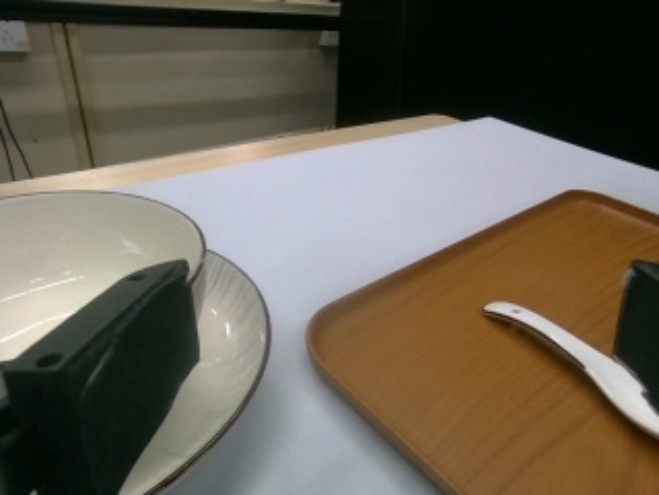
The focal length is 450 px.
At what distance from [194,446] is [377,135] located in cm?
54.4

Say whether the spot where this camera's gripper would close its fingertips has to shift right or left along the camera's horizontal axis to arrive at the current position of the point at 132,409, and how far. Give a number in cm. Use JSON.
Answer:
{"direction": "left", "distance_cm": 4.8}

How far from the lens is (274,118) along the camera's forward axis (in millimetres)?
1715

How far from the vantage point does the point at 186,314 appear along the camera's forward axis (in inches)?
3.53

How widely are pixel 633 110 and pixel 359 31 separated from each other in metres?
0.800

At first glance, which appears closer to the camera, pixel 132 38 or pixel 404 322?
pixel 404 322

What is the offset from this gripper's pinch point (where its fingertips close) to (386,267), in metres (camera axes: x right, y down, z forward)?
(0.023, 0.006, 0.202)

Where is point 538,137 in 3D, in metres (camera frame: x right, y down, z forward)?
(0.310, -0.163, 0.641)

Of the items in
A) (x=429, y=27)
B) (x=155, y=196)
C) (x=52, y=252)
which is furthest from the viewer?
(x=429, y=27)

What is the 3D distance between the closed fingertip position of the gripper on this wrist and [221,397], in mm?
114

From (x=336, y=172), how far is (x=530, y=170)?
0.238m

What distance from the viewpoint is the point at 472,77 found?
1418mm

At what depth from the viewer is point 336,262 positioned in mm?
315

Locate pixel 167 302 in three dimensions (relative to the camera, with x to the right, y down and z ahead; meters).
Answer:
(-0.029, 0.010, 0.083)

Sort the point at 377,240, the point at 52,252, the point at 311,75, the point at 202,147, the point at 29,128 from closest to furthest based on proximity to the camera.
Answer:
the point at 52,252 → the point at 377,240 → the point at 29,128 → the point at 202,147 → the point at 311,75

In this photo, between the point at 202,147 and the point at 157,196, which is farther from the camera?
the point at 202,147

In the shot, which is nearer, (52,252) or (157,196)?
(52,252)

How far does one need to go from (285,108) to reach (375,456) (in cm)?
166.2

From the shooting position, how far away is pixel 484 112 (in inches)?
56.35

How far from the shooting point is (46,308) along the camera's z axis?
205 mm

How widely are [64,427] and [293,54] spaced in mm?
1747

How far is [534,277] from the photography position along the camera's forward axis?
313 millimetres

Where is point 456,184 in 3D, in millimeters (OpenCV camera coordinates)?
(132, -65, 459)

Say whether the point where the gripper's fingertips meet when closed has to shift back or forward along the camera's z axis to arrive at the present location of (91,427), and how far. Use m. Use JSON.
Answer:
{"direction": "back", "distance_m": 0.051}

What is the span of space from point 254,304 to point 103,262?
7.3 cm

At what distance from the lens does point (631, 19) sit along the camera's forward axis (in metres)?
1.068

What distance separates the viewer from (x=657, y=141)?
109.8 centimetres
